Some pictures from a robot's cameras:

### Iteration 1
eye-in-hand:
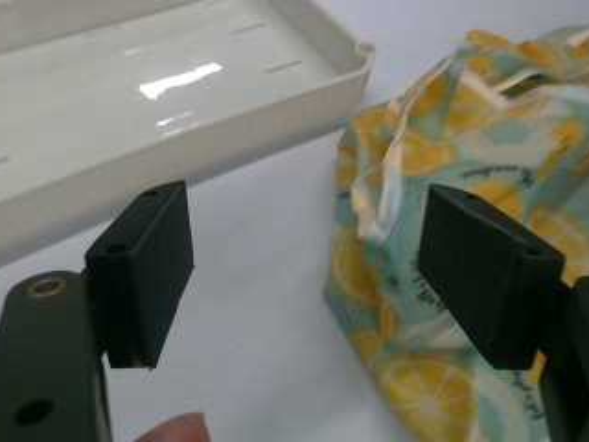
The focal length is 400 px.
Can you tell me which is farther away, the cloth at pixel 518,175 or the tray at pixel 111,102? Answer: the tray
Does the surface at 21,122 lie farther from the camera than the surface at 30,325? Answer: yes
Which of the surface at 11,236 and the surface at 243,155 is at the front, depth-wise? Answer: the surface at 11,236
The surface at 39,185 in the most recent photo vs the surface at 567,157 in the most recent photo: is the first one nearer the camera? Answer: no

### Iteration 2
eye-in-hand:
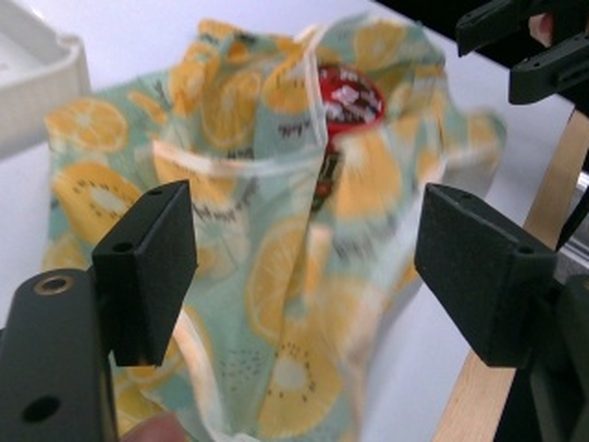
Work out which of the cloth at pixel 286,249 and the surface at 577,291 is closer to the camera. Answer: the surface at 577,291
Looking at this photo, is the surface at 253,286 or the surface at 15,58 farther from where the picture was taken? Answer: the surface at 15,58
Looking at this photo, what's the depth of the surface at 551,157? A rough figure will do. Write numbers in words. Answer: fourteen inches
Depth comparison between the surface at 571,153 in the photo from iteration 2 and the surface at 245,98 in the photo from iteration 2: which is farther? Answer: the surface at 571,153 in the photo from iteration 2
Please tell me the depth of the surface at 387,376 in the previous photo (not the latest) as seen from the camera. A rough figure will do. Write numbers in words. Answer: seven inches
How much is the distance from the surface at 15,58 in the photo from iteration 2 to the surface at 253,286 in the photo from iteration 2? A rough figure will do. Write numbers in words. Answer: ten inches
